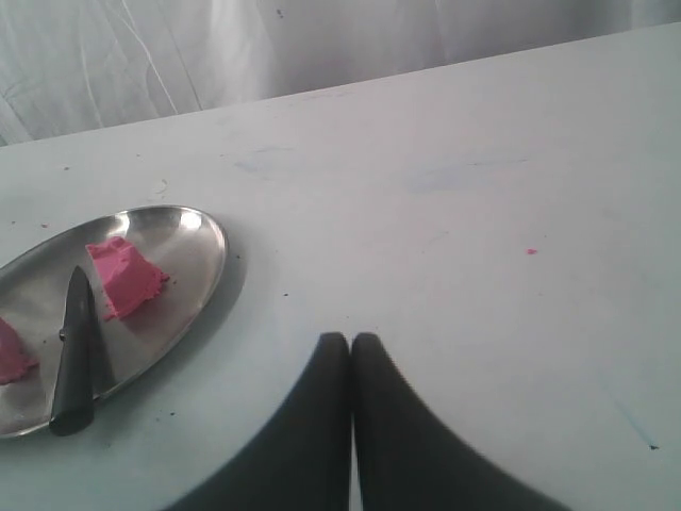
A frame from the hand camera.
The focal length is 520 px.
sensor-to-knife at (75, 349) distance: 368 mm.
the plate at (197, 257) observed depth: 456 mm.
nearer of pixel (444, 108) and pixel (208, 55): Pixel (444, 108).
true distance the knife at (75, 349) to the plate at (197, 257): 122 mm.
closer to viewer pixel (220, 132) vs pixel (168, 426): Pixel (168, 426).
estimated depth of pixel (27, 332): 429 mm.
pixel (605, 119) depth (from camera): 481 mm.
